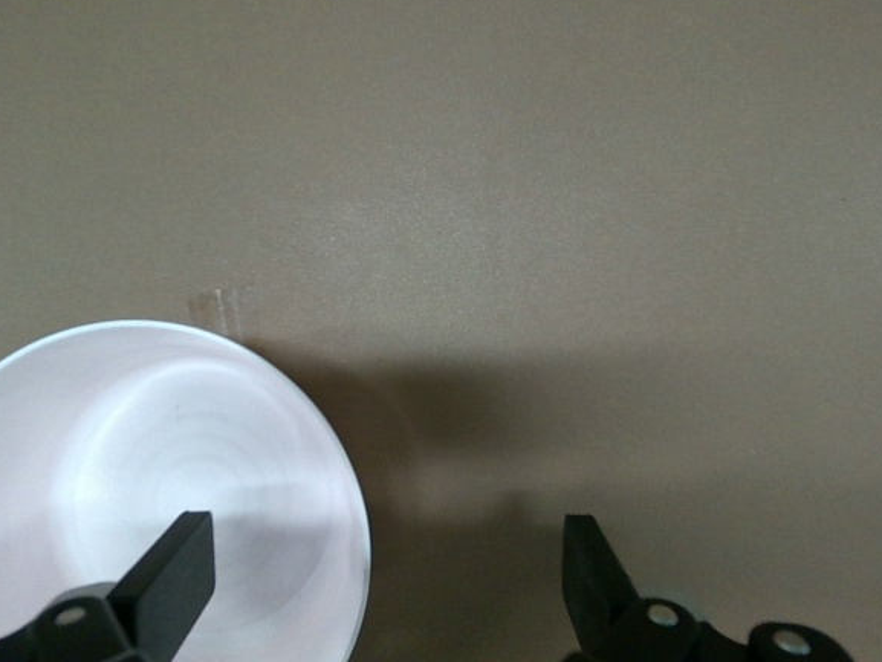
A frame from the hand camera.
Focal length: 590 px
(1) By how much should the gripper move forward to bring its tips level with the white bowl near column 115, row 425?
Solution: 2.8 cm along the approach axis.
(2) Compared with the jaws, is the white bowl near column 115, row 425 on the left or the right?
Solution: Left, judging by the image.
